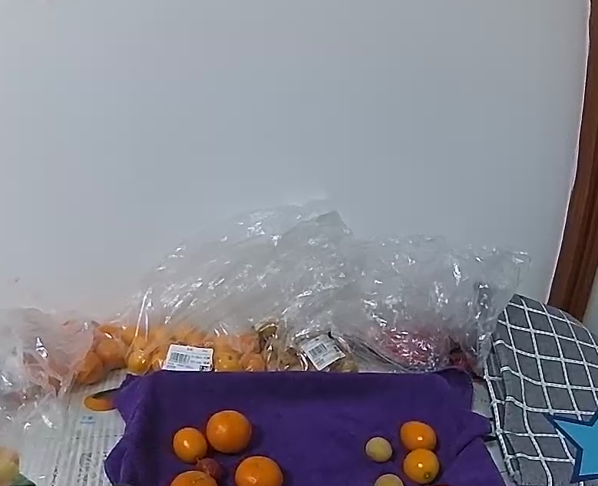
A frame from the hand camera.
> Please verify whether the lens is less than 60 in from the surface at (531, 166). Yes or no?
yes
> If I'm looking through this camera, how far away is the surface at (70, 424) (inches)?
17.0 in
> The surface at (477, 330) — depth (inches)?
21.2 in
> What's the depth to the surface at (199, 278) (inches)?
23.1 in
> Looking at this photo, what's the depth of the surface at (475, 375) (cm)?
59.6 cm
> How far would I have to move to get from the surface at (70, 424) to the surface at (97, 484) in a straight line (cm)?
9.9 cm
